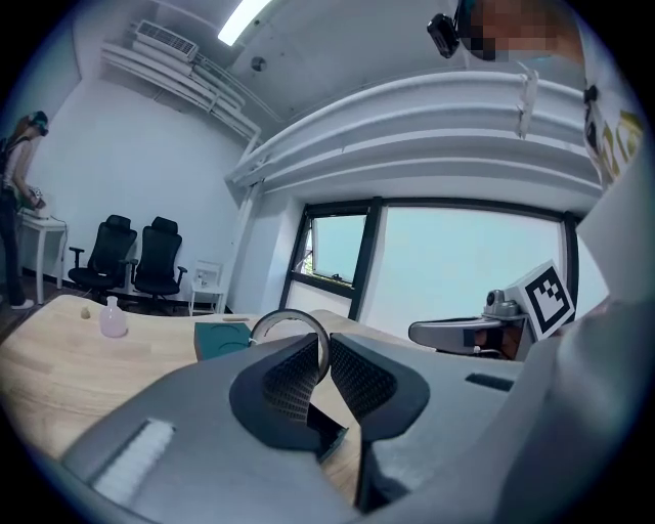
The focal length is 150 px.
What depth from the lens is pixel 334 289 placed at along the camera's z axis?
4.913ft

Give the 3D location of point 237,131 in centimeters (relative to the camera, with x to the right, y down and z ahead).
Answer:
(-133.0, -193.3, 172.9)

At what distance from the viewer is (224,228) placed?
2.136m

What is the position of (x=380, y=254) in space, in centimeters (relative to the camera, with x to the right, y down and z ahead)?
(48.3, -5.3, 135.4)

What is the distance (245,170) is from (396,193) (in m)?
1.806

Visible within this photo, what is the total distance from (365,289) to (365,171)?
3.343 ft

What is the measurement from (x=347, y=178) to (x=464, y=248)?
1126 millimetres

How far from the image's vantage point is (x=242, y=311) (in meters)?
1.884

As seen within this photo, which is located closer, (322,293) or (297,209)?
(322,293)

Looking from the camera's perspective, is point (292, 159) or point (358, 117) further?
point (292, 159)

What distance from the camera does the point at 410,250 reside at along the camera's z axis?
1.204m

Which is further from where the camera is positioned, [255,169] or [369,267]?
[255,169]

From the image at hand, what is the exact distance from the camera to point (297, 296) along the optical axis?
1821mm

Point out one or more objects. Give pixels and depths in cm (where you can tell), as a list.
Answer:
- thin silver ring (291,314)
- box (223,337): 32.3 cm

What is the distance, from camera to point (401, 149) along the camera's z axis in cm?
97.9

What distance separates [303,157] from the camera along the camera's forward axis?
127.9 centimetres

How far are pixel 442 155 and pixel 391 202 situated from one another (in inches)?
23.10

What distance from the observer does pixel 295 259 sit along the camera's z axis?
1.885 m
